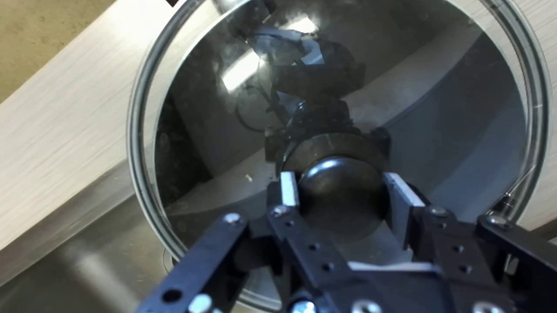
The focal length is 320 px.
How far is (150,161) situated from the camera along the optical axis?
0.731ft

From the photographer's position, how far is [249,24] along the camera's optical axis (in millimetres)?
191

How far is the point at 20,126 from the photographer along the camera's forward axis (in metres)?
0.320

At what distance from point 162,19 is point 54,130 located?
15.8 centimetres

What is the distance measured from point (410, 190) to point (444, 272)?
0.063 m

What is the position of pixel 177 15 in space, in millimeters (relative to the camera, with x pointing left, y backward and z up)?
(62, -193, 86)

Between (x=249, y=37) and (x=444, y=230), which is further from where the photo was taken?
(x=249, y=37)

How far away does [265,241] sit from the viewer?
0.388ft

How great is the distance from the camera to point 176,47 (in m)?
0.203

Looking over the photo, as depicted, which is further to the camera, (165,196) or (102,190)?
(102,190)

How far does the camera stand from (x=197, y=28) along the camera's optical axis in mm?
199

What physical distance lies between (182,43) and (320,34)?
3.42 inches

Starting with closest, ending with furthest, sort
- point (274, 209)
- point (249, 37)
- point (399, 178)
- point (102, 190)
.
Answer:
point (274, 209) → point (399, 178) → point (249, 37) → point (102, 190)

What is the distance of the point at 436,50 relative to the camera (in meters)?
0.193

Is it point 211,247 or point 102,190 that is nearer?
point 211,247

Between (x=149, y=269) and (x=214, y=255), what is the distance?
534mm

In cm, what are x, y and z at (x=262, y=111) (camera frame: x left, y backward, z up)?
(1.1, -20.9, 3.0)

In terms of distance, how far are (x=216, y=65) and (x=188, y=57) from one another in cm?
1.7

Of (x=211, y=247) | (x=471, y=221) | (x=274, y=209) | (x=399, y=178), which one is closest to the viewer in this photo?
(x=211, y=247)

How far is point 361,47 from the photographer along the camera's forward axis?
0.194 meters

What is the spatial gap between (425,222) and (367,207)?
0.136ft

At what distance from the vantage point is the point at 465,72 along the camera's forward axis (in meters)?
0.196

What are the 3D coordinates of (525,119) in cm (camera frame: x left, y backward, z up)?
(-15.5, -20.2, 2.4)
